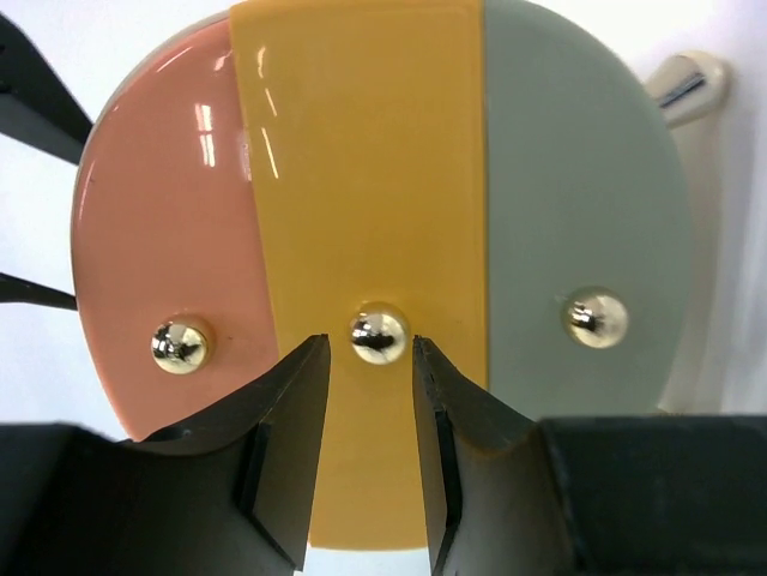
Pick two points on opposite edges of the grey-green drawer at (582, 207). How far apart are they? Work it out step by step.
Actual size ~ 7.2 cm
Endpoints: (486, 209), (688, 205)
Apparent size = sqrt((688 - 486)**2 + (209 - 205)**2) = 202 px
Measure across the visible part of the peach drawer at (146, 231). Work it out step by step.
Actual size ~ 7.1 cm
Endpoints: (71, 243), (255, 215)
Apparent size = sqrt((255 - 71)**2 + (243 - 215)**2) = 186 px
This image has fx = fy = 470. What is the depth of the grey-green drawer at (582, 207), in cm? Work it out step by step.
Distance from the camera = focal length * actual size / apparent size = 470 * 7.2 / 202 = 16.8 cm
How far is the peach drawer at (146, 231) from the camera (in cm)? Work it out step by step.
Distance from the camera = focal length * actual size / apparent size = 470 * 7.1 / 186 = 17.9 cm
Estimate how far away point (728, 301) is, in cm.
17.9
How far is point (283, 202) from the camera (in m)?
0.17
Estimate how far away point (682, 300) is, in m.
0.17
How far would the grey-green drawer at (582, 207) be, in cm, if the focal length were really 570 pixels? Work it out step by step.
Distance from the camera = focal length * actual size / apparent size = 570 * 7.2 / 202 = 20.3 cm
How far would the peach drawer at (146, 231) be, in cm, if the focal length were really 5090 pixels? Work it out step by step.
Distance from the camera = focal length * actual size / apparent size = 5090 * 7.1 / 186 = 194.3 cm
